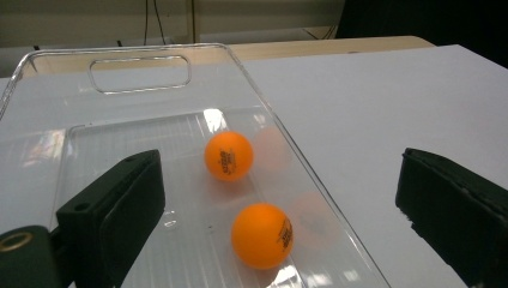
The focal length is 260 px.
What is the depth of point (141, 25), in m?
1.28
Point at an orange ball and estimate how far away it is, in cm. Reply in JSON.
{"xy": [261, 231], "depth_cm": 15.3}
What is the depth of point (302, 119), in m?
0.31
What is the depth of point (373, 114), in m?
0.33
